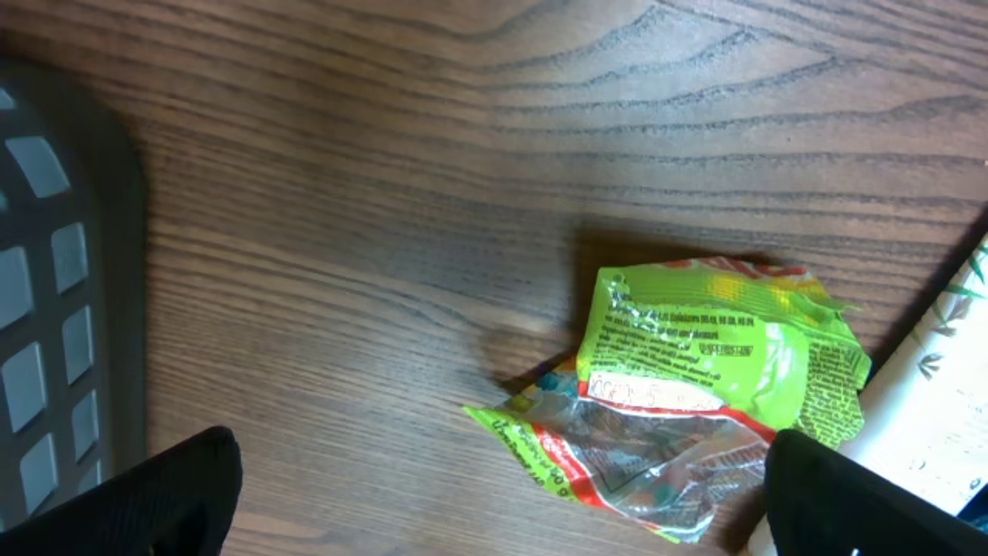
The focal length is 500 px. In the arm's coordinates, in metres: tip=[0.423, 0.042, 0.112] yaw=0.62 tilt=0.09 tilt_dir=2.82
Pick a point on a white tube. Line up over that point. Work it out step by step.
White tube: pixel (920, 442)
Where the gripper would land: (508, 251)
Error right in the image ≈ 0.170 m
Error up in the image ≈ -0.068 m
Image right, in the arm's axes = (cos(yaw), sin(yaw)) = (cos(0.62), sin(0.62)) = (0.814, 0.581)
Image up, in the arm's axes = (-sin(yaw), cos(yaw)) = (-0.581, 0.814)
Move = error right × image right + error up × image up = 0.170 × (0.814, 0.581) + (-0.068) × (-0.581, 0.814) = (0.178, 0.043) m
Target = tip + move = (0.423, 0.042) + (0.178, 0.043) = (0.601, 0.085) m
Length of the move = √(0.178² + 0.043²) = 0.183 m
Already lined up (within 0.02 m)? 0.183 ≥ 0.02, so no
